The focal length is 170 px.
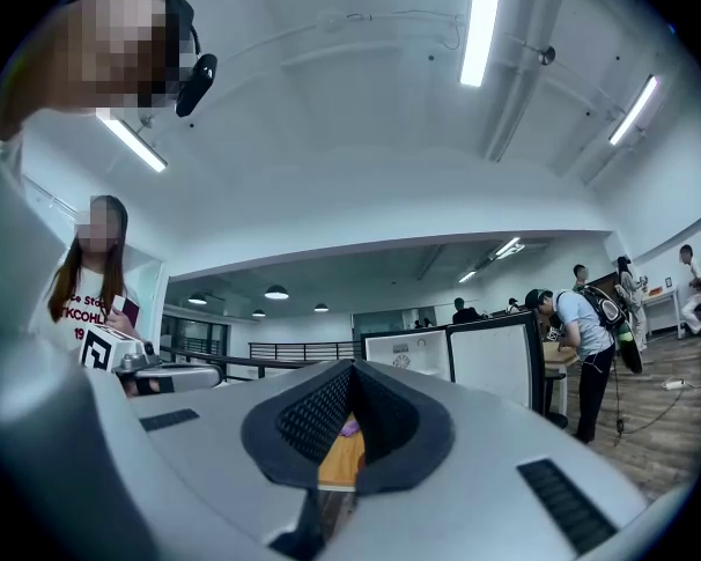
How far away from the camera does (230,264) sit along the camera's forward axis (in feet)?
6.758

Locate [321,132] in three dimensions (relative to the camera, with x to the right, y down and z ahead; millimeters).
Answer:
(-409, -2002, 1916)

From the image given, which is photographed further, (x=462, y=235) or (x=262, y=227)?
(x=262, y=227)

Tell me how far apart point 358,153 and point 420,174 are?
954 millimetres

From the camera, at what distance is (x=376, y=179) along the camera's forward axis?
2086 mm

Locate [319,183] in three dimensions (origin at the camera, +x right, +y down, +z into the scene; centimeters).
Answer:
(-41.9, -131.4, 215.9)

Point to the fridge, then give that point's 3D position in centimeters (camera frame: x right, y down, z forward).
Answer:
(447, 357), at (44.3, 36.0, 70.6)

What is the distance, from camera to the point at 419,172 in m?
2.049

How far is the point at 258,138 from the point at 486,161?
343.5 cm

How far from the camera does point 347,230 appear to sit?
1.916 meters

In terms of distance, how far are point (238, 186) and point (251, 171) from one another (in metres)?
0.333

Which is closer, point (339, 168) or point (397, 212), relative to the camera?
point (397, 212)

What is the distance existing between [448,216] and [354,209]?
111.4 cm

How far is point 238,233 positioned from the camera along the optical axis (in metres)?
2.158

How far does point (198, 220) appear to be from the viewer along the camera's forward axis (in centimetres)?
235.7

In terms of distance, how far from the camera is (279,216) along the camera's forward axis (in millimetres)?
2113

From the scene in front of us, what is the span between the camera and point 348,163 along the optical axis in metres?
2.211
